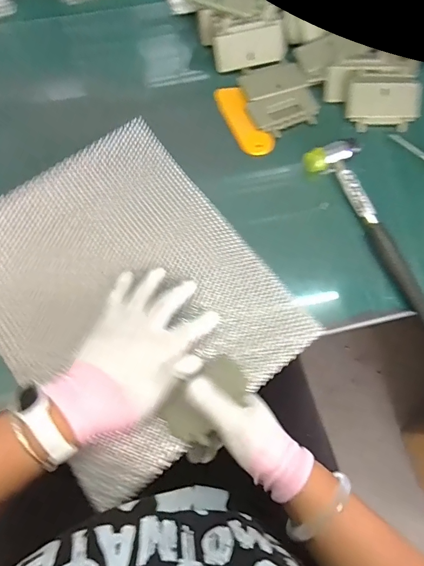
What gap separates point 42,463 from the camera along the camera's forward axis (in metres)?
0.339

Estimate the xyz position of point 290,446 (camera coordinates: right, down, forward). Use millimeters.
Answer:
(74, 153, 385)

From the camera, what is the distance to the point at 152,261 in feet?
1.491

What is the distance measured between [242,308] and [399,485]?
2.964ft

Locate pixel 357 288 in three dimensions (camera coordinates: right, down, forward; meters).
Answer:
(0.382, 0.015, 1.076)

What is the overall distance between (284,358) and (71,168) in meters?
0.315

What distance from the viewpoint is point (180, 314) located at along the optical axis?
41.3 centimetres

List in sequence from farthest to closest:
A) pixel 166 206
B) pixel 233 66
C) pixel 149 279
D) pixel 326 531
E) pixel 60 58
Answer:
pixel 60 58 > pixel 233 66 > pixel 166 206 > pixel 149 279 > pixel 326 531

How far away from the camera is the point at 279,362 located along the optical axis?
409 mm

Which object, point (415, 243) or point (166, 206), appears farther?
point (415, 243)

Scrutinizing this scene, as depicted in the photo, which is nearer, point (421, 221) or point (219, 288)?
point (219, 288)

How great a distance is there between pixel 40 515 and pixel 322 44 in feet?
2.068

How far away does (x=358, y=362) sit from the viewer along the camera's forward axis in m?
1.147

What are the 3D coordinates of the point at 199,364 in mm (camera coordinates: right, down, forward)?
(-12, 80, 400)

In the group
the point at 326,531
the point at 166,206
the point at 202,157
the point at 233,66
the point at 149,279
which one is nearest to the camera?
the point at 326,531

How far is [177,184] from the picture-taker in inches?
18.84

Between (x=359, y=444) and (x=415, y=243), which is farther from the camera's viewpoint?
(x=359, y=444)

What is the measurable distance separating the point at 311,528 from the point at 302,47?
539 millimetres

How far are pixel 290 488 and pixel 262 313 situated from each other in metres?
0.168

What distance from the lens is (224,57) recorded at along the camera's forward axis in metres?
0.522

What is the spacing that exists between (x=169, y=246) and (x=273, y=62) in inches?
11.35

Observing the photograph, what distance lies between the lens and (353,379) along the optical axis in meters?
1.097

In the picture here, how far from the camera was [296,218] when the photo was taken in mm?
1143
